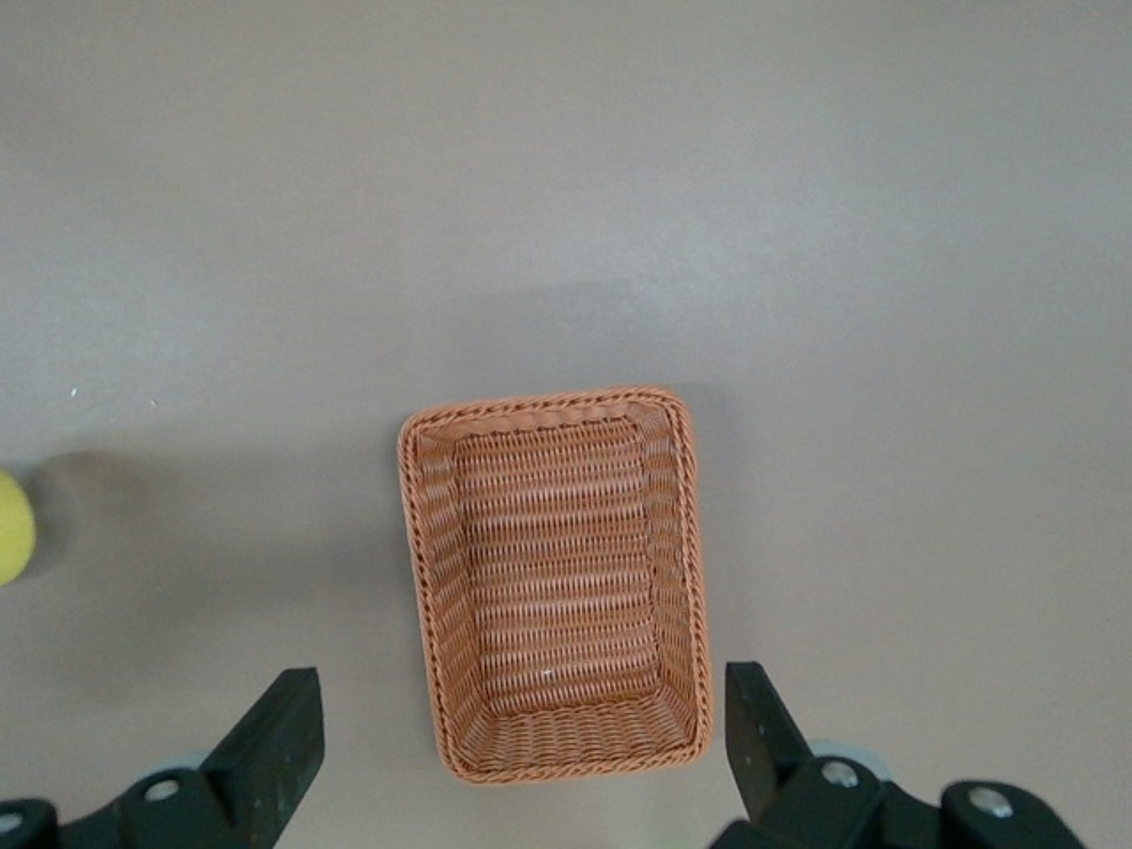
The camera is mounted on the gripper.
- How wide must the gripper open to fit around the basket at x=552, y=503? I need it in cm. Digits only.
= 24.4
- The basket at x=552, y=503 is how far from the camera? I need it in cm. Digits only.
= 62.9
